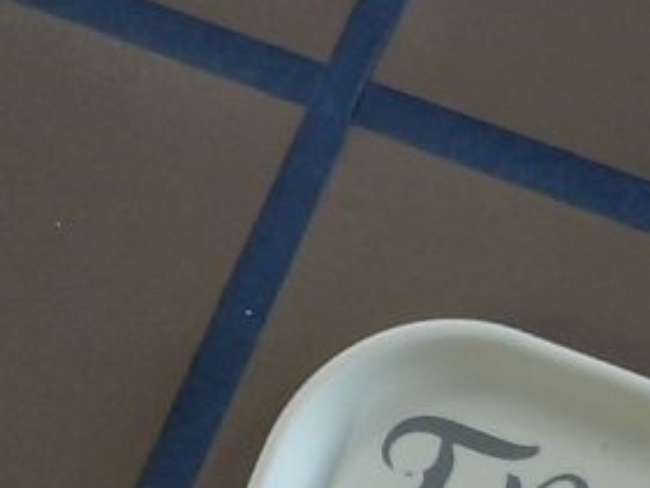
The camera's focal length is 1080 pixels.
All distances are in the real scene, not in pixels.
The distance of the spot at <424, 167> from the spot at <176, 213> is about 1.9 inches.
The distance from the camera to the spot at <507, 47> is 8.4 inches.
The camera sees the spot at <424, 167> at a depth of 8.3 inches.
